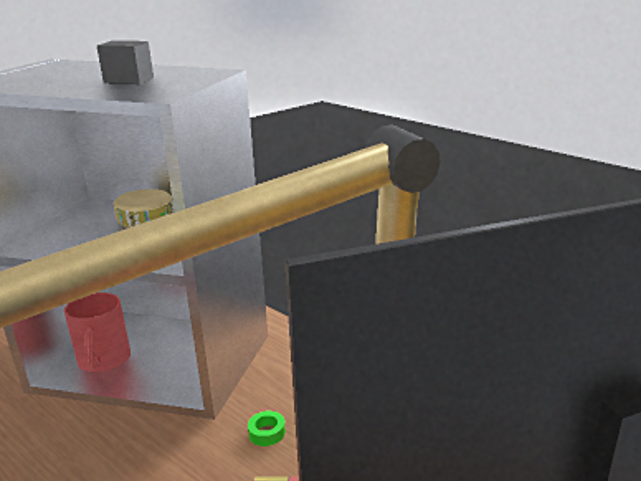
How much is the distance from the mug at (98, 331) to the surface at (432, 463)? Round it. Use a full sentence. In the real scene, the mug at (98, 331) and the surface at (432, 463) are separated by 68 cm, point to point.
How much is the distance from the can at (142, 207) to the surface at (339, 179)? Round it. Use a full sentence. In the real scene, the can at (142, 207) and the surface at (339, 179) are separated by 42 cm, point to point.
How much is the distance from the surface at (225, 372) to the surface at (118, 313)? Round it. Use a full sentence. In the real scene, the surface at (225, 372) and the surface at (118, 313) are separated by 20 cm, point to point.
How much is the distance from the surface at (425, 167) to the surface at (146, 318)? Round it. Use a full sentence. In the real scene, the surface at (425, 167) and the surface at (146, 318) are separated by 69 cm, point to point.
